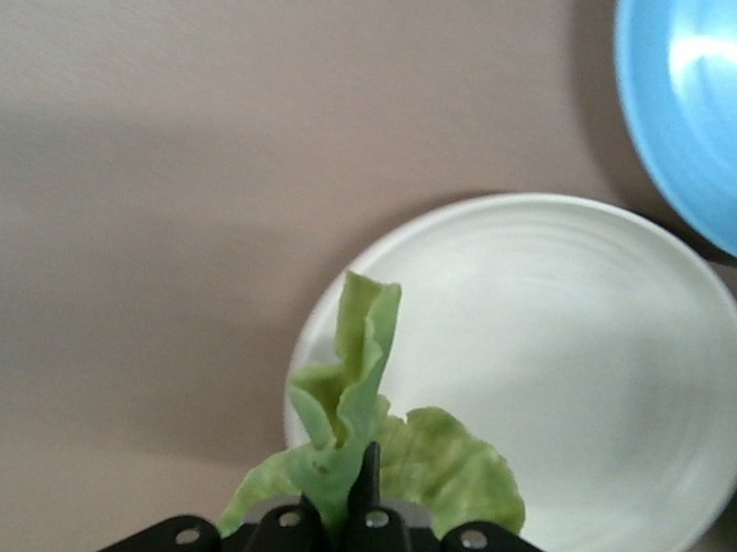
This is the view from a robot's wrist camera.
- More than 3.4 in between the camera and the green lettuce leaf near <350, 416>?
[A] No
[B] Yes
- B
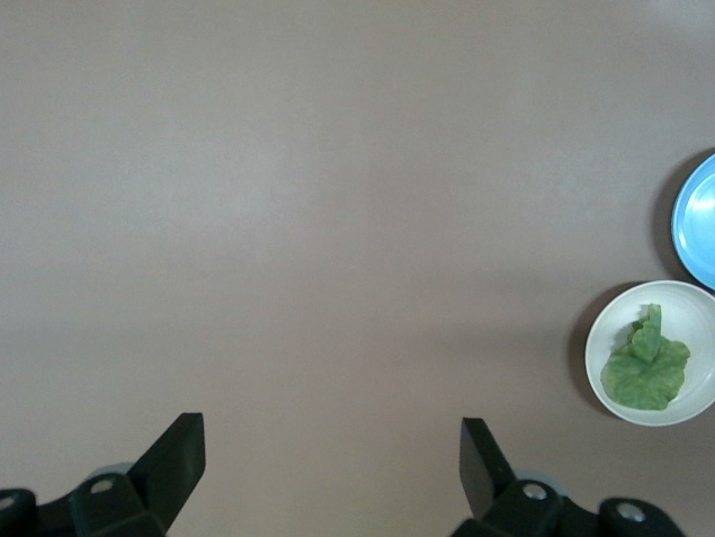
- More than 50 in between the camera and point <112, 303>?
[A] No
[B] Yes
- A
